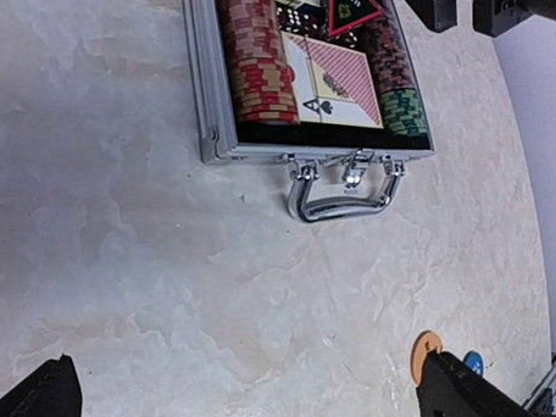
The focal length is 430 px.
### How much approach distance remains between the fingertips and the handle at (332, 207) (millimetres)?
184 millimetres more.

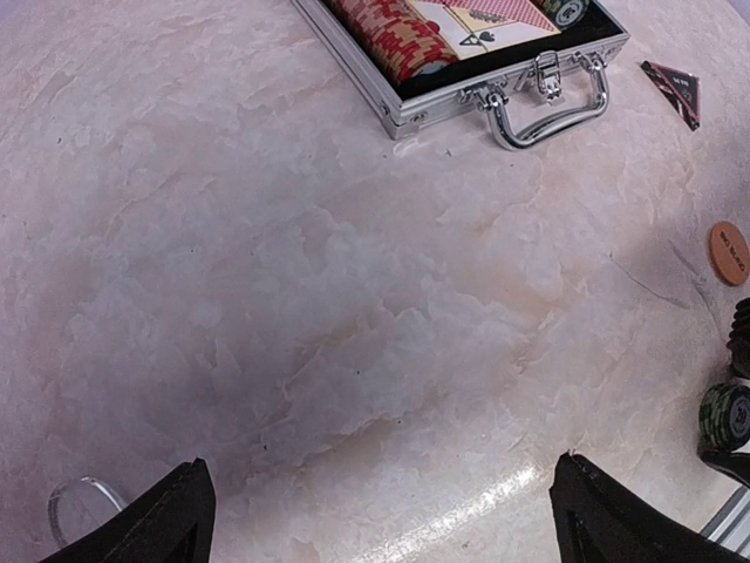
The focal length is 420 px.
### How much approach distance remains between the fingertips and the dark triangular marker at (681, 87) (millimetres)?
231 millimetres more.

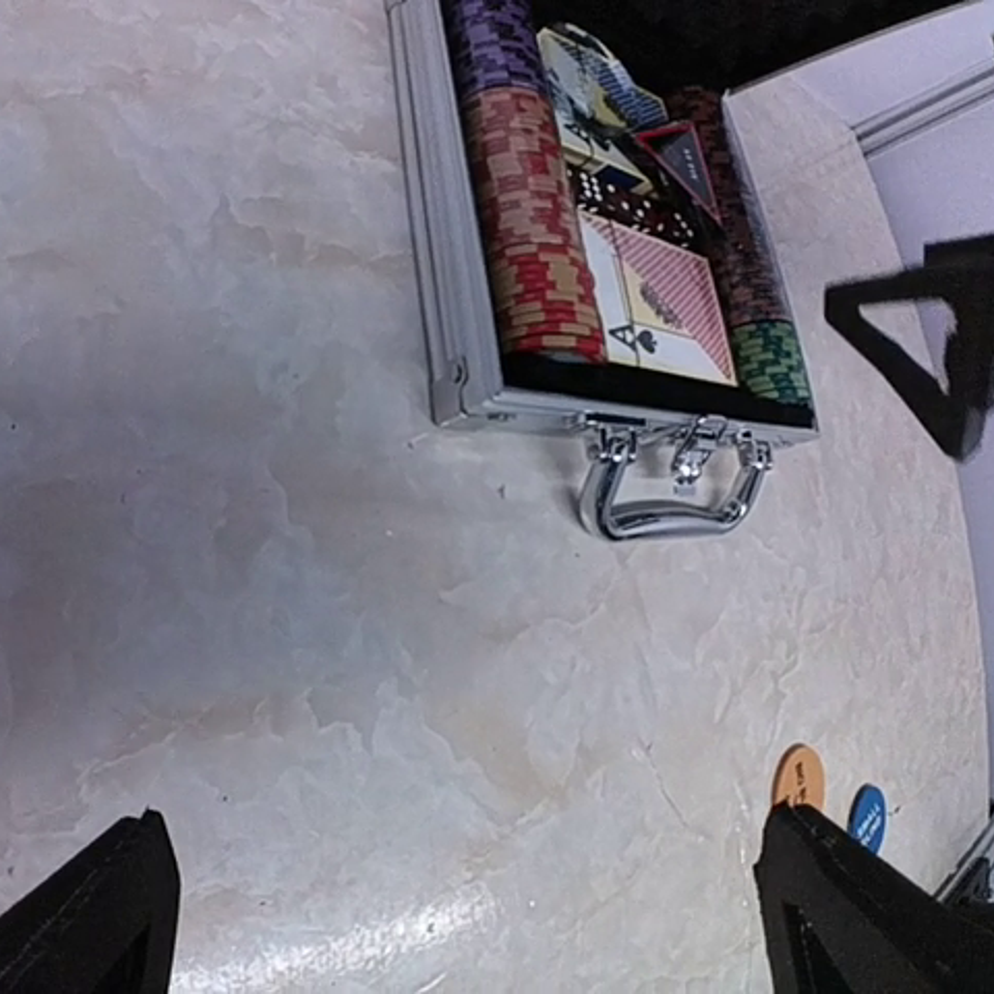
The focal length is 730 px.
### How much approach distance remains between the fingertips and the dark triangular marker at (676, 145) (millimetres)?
282 millimetres more.

